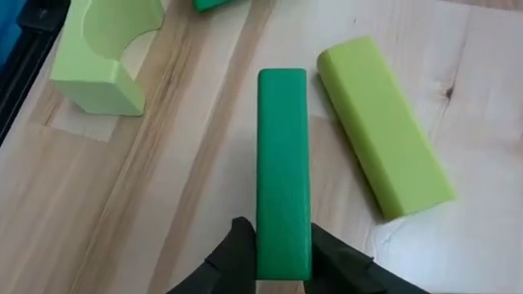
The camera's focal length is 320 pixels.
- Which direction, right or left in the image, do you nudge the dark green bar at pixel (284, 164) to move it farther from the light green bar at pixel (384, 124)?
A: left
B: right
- A
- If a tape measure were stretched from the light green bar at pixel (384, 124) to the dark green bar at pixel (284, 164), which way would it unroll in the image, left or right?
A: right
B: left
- B
